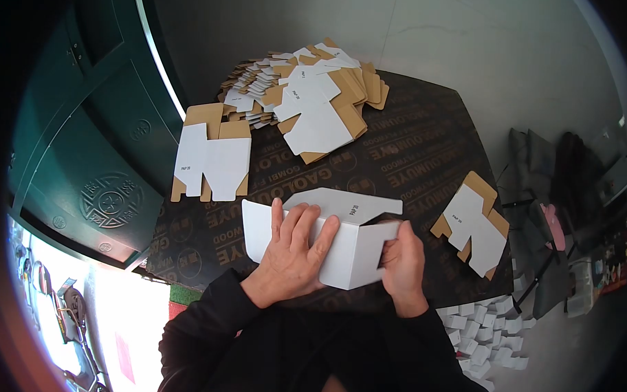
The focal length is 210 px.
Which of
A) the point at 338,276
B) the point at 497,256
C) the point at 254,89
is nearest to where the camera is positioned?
the point at 338,276

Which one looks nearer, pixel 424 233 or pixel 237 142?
pixel 424 233

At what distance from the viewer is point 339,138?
0.477m

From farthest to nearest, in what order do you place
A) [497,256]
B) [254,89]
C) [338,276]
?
[254,89] → [497,256] → [338,276]

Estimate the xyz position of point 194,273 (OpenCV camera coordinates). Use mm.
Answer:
(-241, 152, 355)

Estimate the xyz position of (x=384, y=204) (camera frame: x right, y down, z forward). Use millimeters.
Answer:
(106, 12, 304)

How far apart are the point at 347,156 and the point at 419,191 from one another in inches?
7.47

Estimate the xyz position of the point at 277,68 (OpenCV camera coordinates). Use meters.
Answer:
(-0.104, -0.341, 0.491)

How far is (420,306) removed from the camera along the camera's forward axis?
0.260 metres

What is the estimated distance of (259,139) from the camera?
0.504 metres

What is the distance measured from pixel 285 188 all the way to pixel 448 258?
0.392m

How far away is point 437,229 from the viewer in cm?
40.4

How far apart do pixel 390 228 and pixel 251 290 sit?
21.7 cm

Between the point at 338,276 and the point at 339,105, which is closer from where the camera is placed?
the point at 338,276

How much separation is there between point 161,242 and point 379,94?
697 mm

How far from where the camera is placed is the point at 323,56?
53.2cm

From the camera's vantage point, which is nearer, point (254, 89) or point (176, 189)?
point (176, 189)

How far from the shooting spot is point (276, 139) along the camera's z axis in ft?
1.649

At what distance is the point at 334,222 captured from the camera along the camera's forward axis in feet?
0.858

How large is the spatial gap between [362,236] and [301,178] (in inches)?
9.06

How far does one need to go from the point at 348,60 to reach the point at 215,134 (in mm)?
449

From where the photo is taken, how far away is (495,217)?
397mm

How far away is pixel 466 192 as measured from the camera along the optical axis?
44.3 cm
